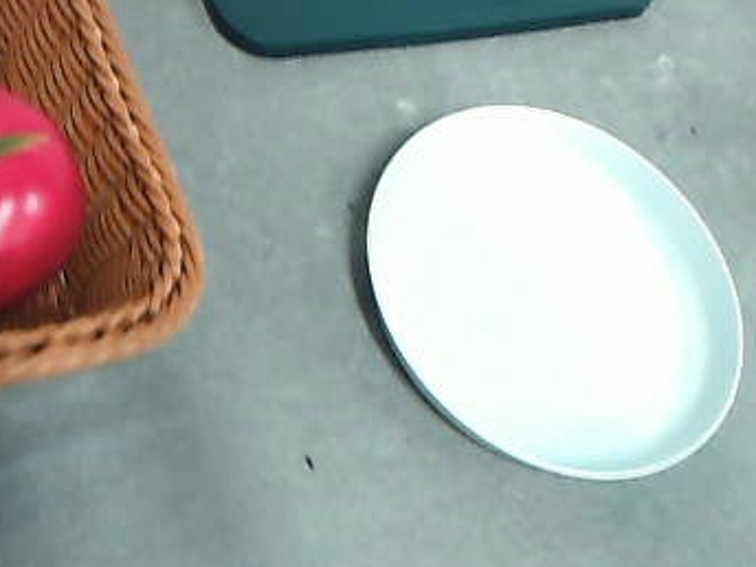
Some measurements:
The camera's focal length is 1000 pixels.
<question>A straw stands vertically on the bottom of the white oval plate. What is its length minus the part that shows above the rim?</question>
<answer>1.4 centimetres.</answer>
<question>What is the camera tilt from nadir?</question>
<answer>35 degrees.</answer>
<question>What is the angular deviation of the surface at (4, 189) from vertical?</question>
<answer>74 degrees.</answer>
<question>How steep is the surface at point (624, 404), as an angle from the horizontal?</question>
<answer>2 degrees.</answer>
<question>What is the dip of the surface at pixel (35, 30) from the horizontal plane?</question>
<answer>66 degrees.</answer>
